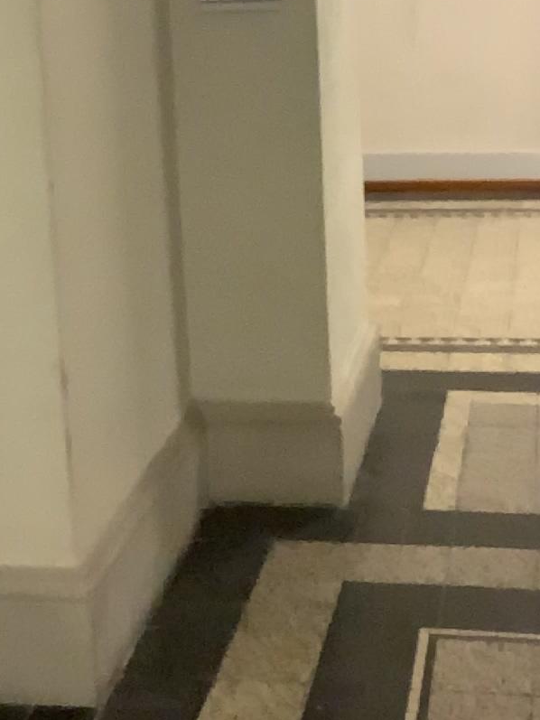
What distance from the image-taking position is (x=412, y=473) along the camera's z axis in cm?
400

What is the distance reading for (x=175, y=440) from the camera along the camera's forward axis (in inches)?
141

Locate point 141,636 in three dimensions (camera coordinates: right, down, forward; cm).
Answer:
(-27, 59, 322)

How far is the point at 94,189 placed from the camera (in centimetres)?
299

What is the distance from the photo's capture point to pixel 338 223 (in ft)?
12.4

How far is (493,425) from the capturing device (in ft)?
14.1

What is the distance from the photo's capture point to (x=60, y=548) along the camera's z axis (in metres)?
2.96

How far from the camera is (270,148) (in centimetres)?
368

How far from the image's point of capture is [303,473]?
12.6ft

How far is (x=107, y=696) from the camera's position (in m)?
3.01
